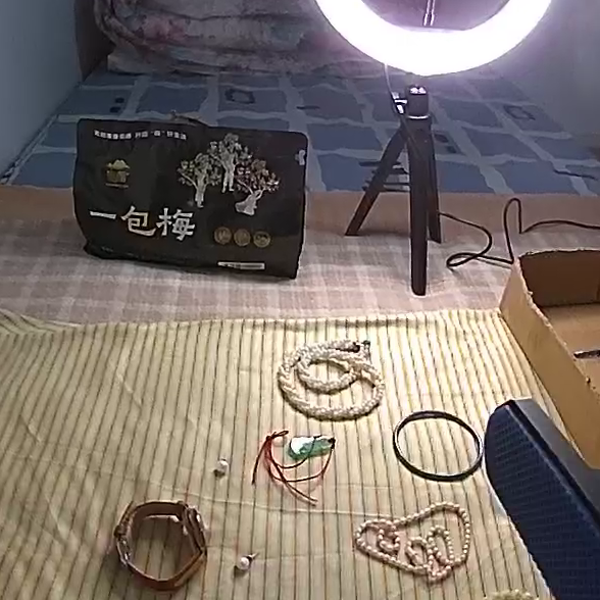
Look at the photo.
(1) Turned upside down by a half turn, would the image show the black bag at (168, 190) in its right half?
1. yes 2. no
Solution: 1
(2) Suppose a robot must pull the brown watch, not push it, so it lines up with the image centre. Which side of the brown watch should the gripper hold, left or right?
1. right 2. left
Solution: 1
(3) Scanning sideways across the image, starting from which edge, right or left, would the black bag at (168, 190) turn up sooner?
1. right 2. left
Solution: 2
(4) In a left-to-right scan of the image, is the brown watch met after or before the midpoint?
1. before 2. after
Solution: 1
